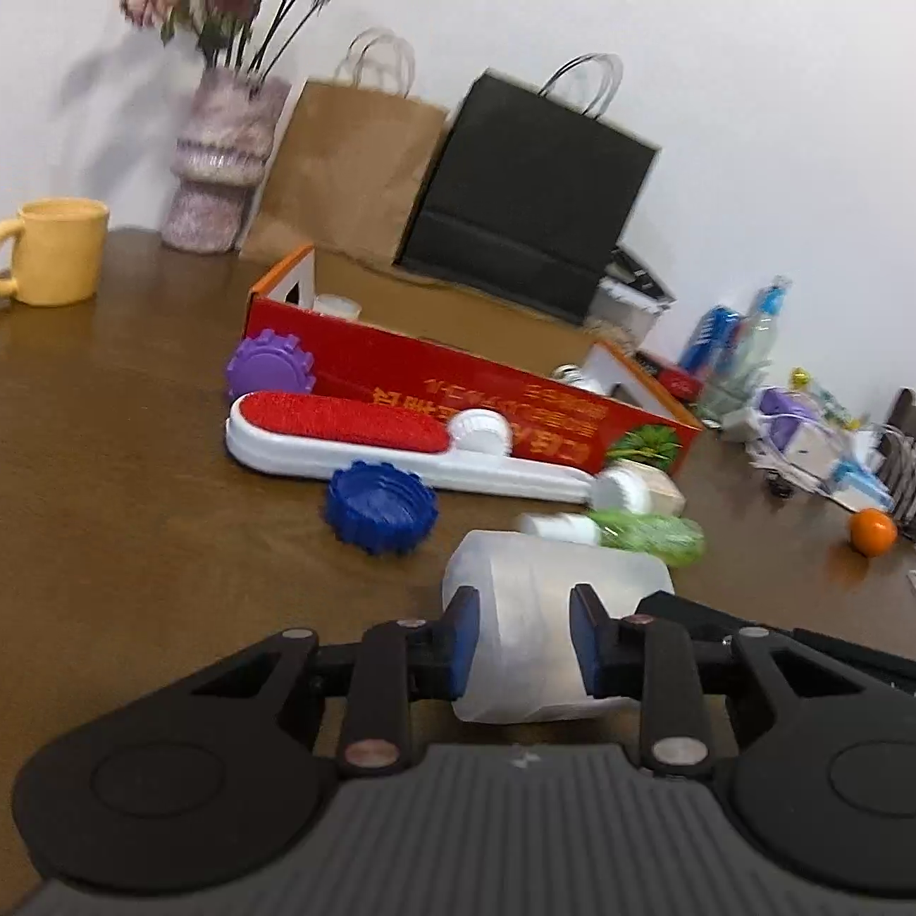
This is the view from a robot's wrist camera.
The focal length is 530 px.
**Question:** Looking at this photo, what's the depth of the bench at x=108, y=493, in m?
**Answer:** 0.186 m.

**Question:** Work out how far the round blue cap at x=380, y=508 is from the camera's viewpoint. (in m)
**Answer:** 0.235 m.

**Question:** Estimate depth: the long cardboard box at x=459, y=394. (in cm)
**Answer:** 32.5 cm.

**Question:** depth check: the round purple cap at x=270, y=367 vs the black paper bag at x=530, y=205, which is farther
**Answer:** The black paper bag.

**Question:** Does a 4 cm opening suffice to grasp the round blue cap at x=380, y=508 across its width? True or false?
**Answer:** False.

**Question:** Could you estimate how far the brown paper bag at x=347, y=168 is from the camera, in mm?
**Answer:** 562 mm.

